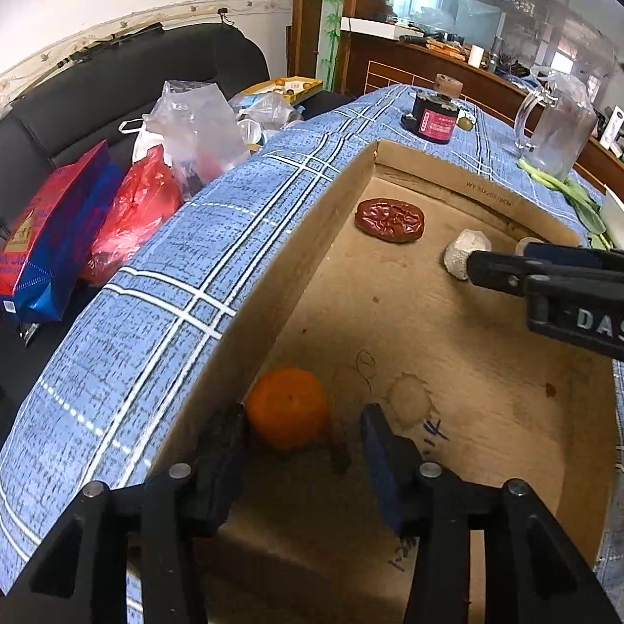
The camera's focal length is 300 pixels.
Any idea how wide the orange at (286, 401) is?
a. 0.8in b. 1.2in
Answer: b
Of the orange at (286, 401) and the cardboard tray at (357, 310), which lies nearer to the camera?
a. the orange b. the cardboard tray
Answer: a
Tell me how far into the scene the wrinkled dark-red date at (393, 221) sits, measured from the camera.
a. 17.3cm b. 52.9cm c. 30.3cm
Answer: a
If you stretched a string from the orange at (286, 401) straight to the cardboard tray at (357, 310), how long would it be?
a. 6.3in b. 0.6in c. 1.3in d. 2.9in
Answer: d
